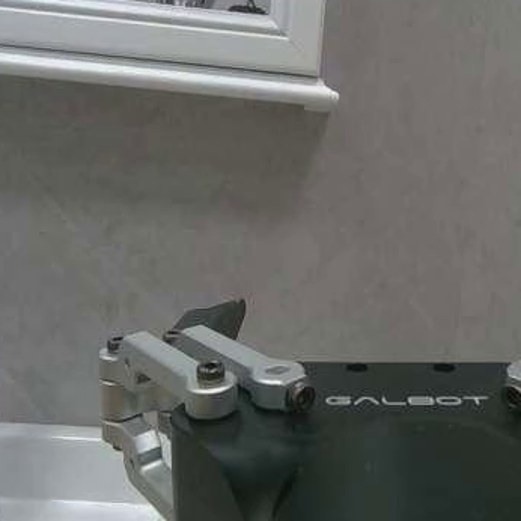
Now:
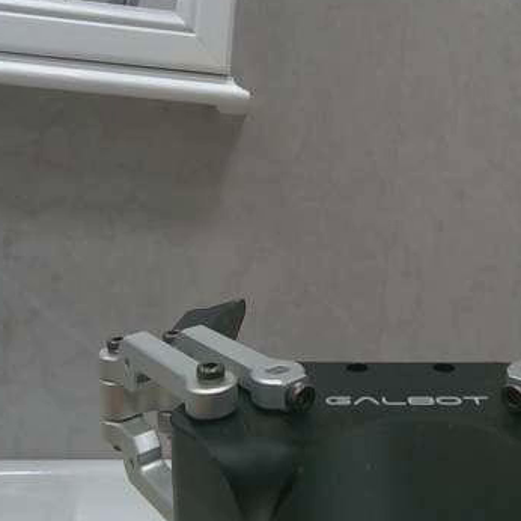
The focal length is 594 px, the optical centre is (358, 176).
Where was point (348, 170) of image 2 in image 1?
[428, 167]
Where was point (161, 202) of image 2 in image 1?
[249, 194]
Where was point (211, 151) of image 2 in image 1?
[296, 146]
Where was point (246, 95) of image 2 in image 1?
[334, 96]
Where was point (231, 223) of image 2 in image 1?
[314, 216]
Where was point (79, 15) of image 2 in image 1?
[180, 21]
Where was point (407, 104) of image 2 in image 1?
[487, 102]
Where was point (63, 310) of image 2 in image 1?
[159, 294]
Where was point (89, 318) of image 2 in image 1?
[182, 301]
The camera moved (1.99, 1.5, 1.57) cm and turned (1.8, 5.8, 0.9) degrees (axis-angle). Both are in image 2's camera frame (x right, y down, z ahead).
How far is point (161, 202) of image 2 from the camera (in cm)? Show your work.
In image 1: (249, 194)
Lens distortion: small
Corrected for the turn = (249, 194) rotated by (-1.8, -5.8, -0.9) degrees = (186, 216)
Shift in x = 186 − 161 = 25 px
Pixels from centre = 186 − 358 = -172 px
Depth = (focal length × move right − pixels from centre × move ahead) ÷ shift = (594 × 1.99 − (-172) × 1.57) ÷ 25 = (1182.06 − (-270.04)) ÷ 25 = 1452.1 ÷ 25 = 58.1 cm
